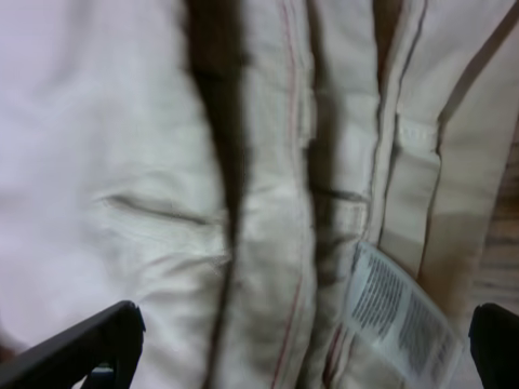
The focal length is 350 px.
remaining fingertip advance to the white label?
(A) 1.3 inches
(B) 1.9 inches
Answer: A
Give the horizontal offset in the image from the fingertips to the white label.
(A) 1.3 inches to the right
(B) 1.3 inches to the left
Answer: A
